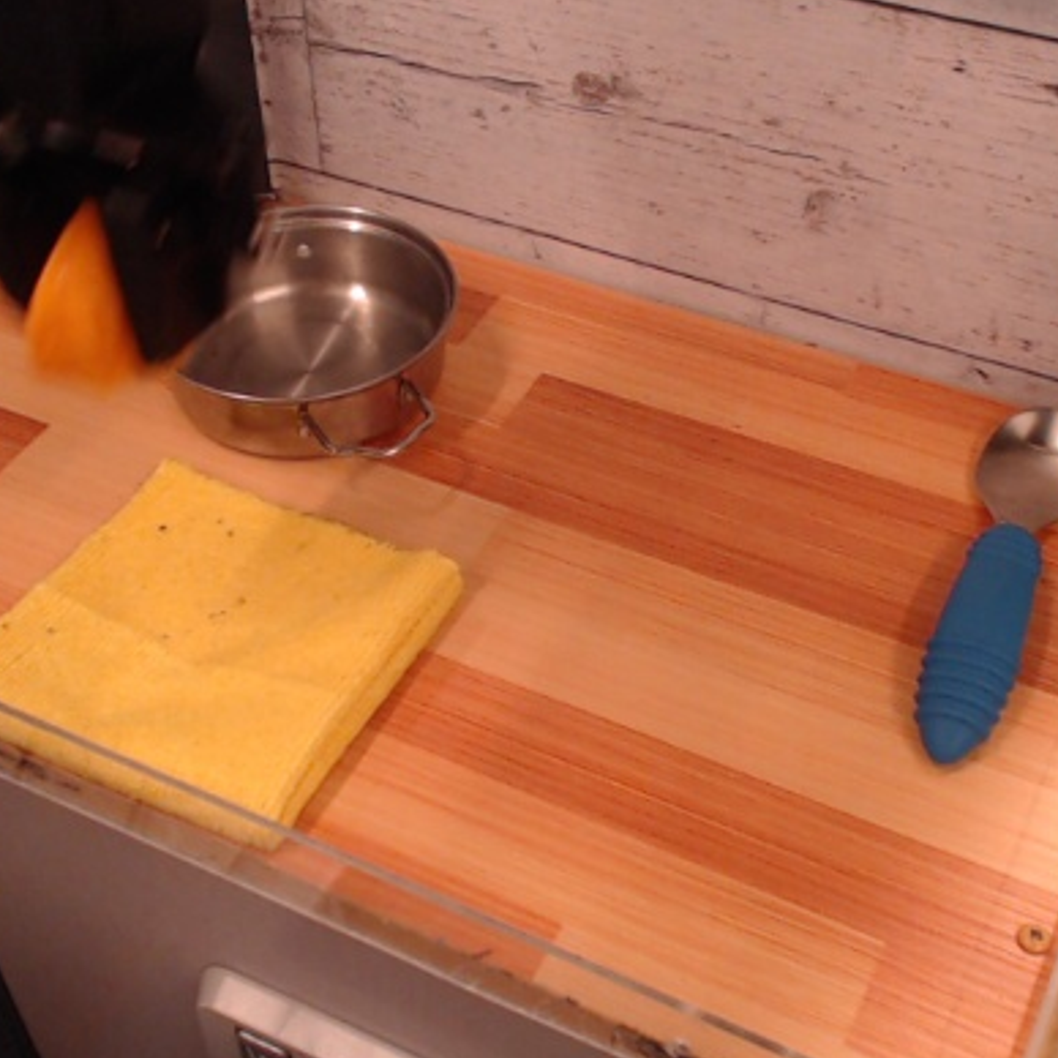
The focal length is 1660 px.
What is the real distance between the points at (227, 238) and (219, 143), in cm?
2.1
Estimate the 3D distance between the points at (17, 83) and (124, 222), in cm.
3.5
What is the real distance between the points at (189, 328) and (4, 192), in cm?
5.1
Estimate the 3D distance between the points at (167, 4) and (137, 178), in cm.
3.8
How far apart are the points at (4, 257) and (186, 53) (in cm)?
6.6
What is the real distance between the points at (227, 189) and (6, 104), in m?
0.05
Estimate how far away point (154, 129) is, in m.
0.34
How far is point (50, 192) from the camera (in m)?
0.38
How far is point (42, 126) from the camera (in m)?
0.35
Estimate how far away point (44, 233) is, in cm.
39.6
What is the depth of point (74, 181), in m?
0.37
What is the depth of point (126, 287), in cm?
36.8
